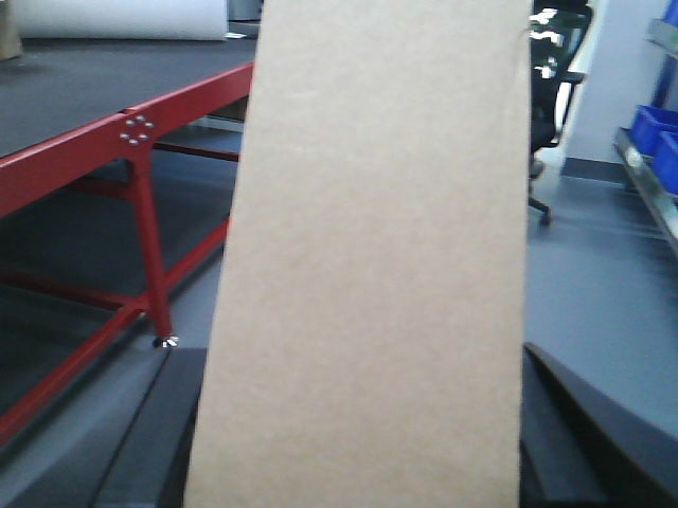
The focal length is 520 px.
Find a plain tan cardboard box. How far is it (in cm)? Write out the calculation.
Position in the image: (371, 243)
Edges: (226, 249), (524, 259)
Size in the image = √((524 - 226)² + (259 - 249)²) = 298 px
Physical size ≈ 4.7 cm
Distance from the camera = focal length · physical size / size in the image = 520 · 4.7 / 298 = 8.2 cm
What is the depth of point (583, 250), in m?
2.302
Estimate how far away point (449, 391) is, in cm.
7.8
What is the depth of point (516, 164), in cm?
8.5
